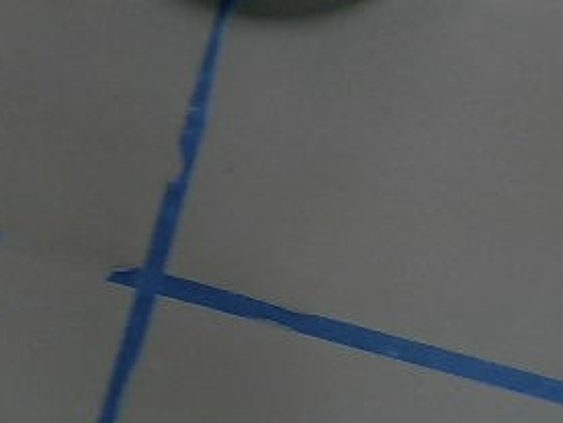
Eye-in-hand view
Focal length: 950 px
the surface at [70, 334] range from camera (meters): 0.424
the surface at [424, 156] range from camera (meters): 0.426
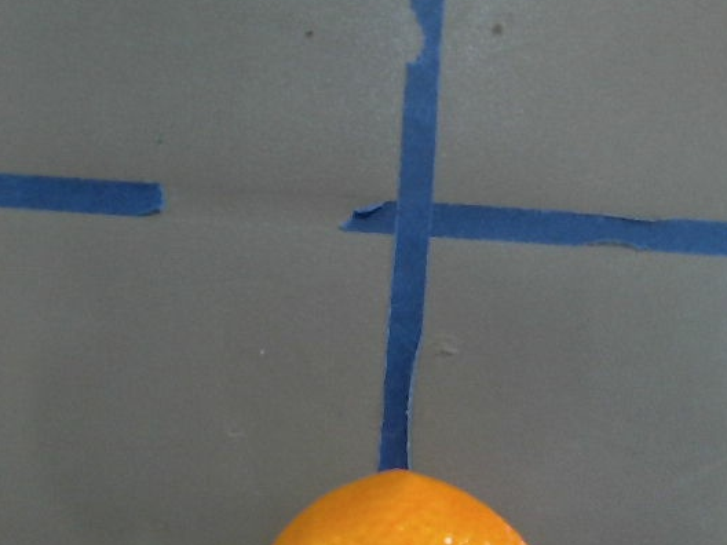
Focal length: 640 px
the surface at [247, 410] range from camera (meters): 0.178
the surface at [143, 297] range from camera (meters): 0.179
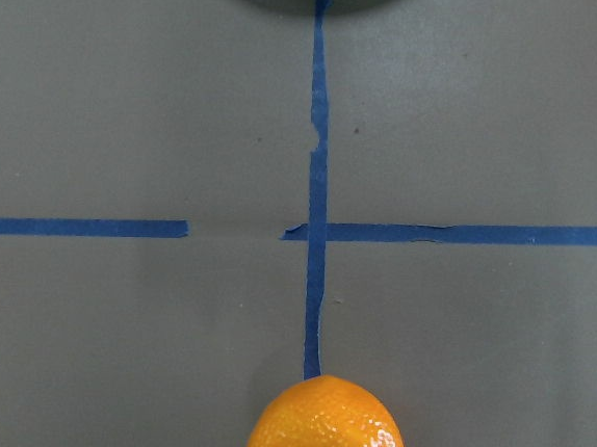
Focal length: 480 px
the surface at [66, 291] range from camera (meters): 0.273
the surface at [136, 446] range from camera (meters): 0.259
